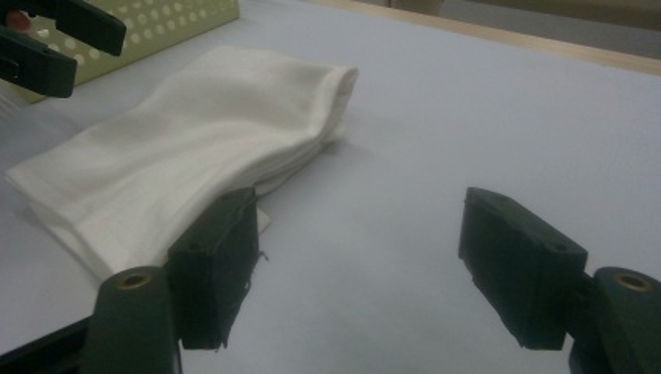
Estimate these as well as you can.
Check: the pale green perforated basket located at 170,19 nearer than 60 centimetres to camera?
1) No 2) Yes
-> 2)
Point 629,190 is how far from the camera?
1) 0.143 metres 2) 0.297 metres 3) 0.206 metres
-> 3)
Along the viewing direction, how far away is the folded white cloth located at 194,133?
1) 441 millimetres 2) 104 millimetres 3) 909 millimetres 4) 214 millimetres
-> 4)
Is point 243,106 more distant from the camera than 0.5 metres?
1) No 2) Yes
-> 1)
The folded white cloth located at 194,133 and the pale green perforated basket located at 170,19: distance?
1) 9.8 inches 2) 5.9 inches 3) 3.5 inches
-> 1)
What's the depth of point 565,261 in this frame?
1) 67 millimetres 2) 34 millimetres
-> 1)
